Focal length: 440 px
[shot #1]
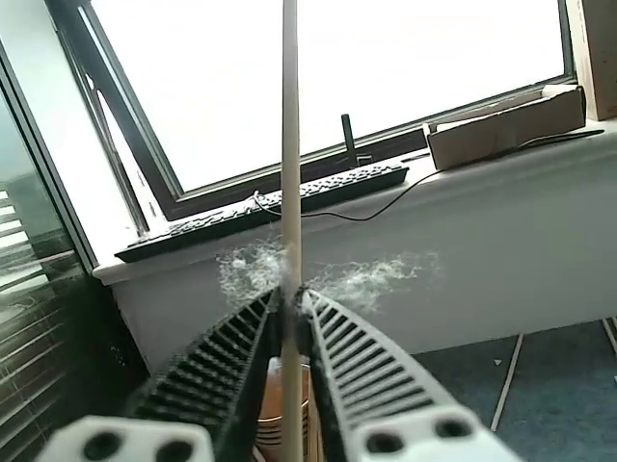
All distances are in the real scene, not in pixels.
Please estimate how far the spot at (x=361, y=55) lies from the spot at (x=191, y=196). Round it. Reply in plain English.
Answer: Between the spot at (x=361, y=55) and the spot at (x=191, y=196), the distance is 17 in.
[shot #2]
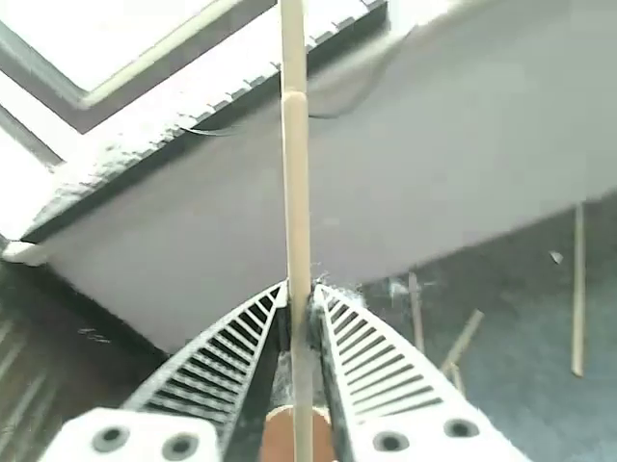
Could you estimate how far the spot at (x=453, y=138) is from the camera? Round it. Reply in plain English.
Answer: The spot at (x=453, y=138) appears at a camera distance of 18 in.
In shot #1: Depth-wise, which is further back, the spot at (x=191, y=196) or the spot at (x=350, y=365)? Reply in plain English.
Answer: Comparing the spot at (x=350, y=365) and the spot at (x=191, y=196), the more distant object is the spot at (x=191, y=196).
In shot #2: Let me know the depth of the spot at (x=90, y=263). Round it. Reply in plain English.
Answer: The estimated depth of the spot at (x=90, y=263) from the camera is 22 in.
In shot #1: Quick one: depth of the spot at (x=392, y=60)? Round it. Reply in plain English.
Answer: Relative to the camera, the spot at (x=392, y=60) sits at a depth of 32 in.
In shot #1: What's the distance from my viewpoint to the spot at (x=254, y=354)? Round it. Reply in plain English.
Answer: The spot at (x=254, y=354) lies at roughly 4 in from the camera.
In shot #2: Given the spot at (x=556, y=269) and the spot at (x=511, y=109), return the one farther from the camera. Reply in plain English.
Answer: Checking the spot at (x=556, y=269) against the spot at (x=511, y=109), the farther from the camera turns out to be the spot at (x=556, y=269).
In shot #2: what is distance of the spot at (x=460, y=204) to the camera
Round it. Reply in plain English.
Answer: The camera is separated from the spot at (x=460, y=204) by 20 in.
